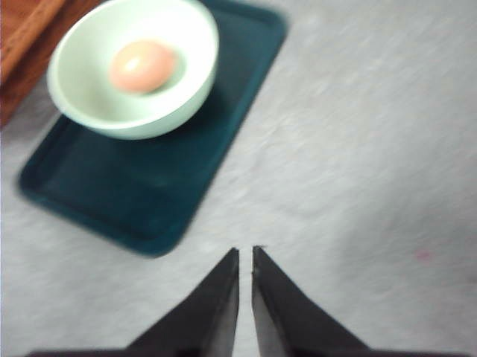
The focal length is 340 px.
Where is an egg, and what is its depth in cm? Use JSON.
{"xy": [141, 67], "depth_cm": 28.8}
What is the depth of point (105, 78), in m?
0.304
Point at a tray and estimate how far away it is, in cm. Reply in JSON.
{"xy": [136, 191], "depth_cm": 29.0}
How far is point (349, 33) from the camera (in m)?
0.339
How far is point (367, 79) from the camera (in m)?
0.317
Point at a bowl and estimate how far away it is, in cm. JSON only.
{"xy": [83, 94], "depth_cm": 28.1}
